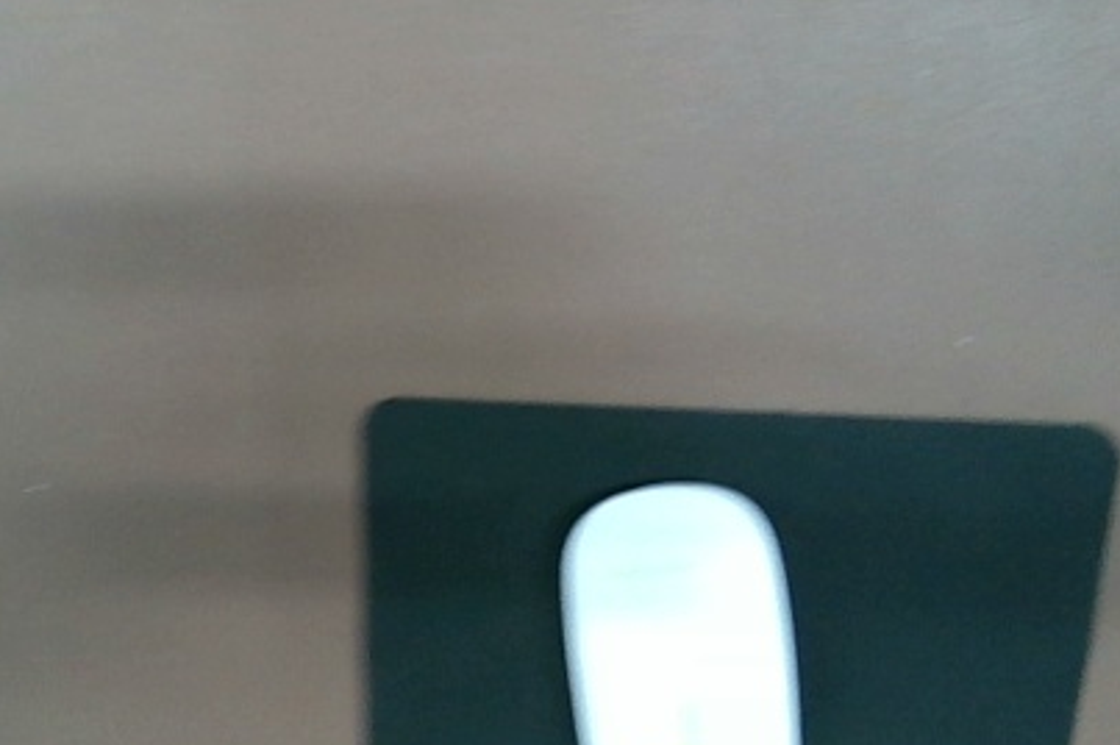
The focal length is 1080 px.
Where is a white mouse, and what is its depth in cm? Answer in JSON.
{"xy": [679, 618], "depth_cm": 29.6}
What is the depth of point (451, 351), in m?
0.31
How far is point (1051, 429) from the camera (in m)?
0.29
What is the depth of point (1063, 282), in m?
0.28
